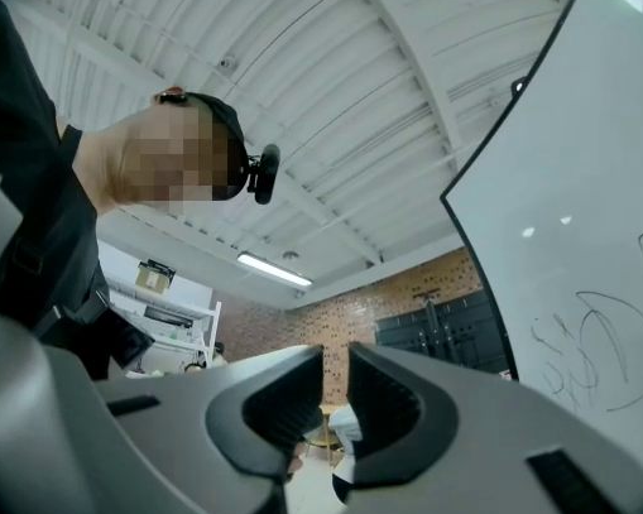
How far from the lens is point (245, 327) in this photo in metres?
4.98

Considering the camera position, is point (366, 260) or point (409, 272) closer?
point (409, 272)

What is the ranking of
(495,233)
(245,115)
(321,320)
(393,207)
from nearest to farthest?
(495,233) → (245,115) → (393,207) → (321,320)

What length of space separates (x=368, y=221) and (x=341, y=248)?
0.68m

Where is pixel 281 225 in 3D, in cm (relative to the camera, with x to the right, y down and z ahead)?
(-53.8, -41.5, 248.1)

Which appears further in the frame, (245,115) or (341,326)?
(341,326)

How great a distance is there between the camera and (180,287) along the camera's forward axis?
3.47 m

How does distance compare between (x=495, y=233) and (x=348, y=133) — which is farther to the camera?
(x=348, y=133)

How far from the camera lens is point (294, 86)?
3.747ft

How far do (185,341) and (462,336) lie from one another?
307.5 cm

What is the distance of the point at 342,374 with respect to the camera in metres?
2.72

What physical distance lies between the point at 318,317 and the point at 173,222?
2.84 meters

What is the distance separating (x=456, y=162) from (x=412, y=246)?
1.50 meters

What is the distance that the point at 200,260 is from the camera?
2.81 meters

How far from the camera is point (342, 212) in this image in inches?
90.89

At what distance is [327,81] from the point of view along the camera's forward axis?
1.11m

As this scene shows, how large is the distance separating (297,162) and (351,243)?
128.5 cm

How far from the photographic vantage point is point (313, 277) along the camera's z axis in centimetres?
378.1

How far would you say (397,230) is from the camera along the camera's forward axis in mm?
2608

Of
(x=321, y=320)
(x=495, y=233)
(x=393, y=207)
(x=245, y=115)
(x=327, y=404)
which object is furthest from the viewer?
(x=321, y=320)

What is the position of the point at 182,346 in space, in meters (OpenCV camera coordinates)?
(-1.772, 1.151, 2.049)

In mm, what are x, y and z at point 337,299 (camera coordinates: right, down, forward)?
(291, 778, 3395)

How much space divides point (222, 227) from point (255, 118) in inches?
63.28
